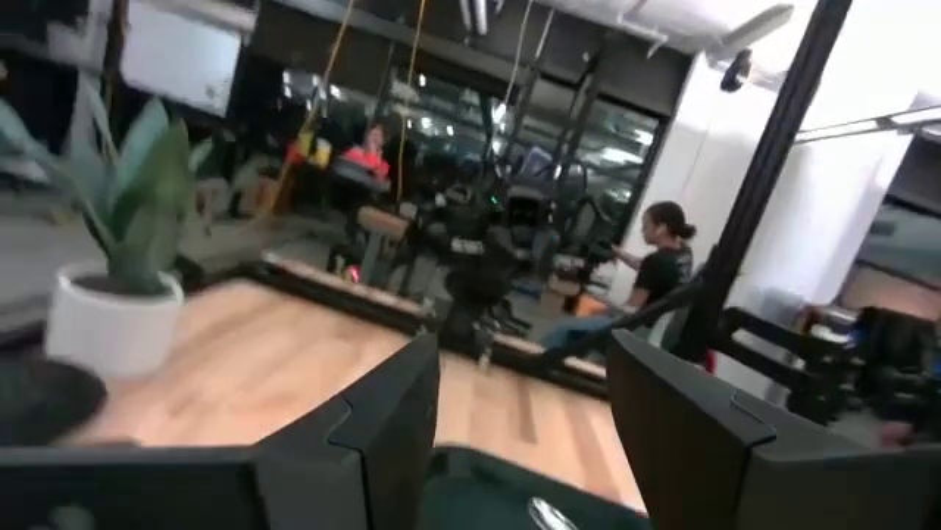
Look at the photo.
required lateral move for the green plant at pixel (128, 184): left
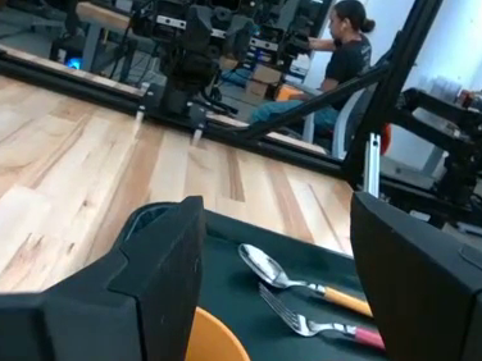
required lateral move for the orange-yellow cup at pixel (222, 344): left
